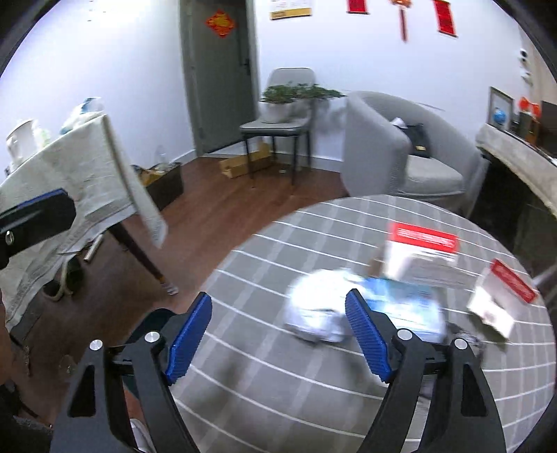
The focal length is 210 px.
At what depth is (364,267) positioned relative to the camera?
209 mm

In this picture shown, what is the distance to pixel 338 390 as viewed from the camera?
119mm

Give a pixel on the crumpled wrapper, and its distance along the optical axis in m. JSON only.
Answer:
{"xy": [315, 309], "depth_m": 0.138}

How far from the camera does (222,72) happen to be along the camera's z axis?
6.061 feet

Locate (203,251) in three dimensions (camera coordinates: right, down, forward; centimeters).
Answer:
(-36.3, 7.9, 100.1)

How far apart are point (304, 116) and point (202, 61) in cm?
145.1

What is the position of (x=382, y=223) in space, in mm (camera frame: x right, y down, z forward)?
(139, -15, 261)

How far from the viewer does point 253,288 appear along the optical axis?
0.198 meters

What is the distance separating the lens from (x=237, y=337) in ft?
0.520

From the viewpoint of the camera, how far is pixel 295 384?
0.127m

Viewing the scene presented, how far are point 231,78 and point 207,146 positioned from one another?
893mm

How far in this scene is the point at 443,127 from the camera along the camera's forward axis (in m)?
0.844

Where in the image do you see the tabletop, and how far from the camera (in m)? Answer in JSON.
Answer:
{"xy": [264, 352], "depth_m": 0.148}

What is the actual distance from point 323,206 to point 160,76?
83.78 inches

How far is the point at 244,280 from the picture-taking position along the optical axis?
204mm

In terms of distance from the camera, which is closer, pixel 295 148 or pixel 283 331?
pixel 283 331

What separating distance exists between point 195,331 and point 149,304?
883mm

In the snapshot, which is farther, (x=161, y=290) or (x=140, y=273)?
(x=140, y=273)

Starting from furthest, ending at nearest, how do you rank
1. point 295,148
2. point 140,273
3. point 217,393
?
point 295,148, point 140,273, point 217,393
